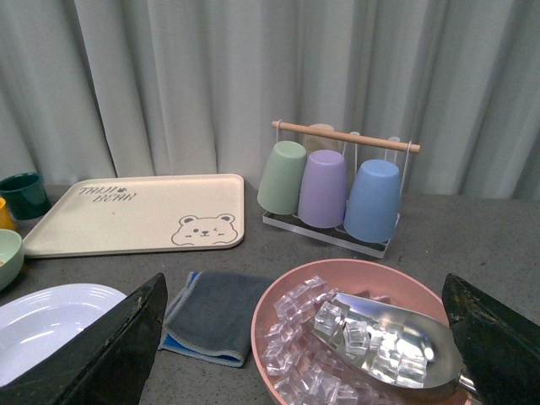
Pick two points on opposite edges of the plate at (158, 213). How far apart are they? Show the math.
Real span: about 38.5 cm
Edge pixels: (41, 220), (243, 209)
Apparent span = sqrt((243 - 41)^2 + (220 - 209)^2) = 202 px
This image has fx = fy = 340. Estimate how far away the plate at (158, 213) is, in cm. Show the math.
Distance = focal length * real span / apparent span = 340 * 38.5 / 202 = 64.8 cm
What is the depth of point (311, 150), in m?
0.61
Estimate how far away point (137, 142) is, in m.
0.72
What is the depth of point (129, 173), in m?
0.77
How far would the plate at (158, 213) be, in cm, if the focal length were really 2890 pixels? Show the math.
Distance = focal length * real span / apparent span = 2890 * 38.5 / 202 = 550.8 cm
